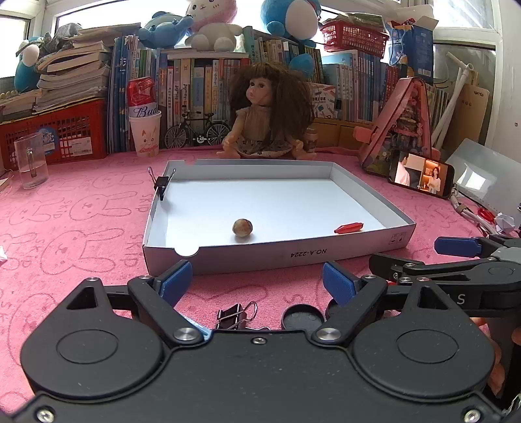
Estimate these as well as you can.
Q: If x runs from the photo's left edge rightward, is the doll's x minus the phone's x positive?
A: no
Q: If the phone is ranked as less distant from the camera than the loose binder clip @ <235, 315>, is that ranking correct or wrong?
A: wrong
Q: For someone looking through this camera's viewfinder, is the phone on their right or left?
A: right
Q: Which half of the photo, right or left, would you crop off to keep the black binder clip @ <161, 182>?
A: right
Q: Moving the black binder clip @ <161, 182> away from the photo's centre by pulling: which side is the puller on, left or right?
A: left
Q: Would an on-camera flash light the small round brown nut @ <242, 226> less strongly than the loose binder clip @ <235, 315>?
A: yes
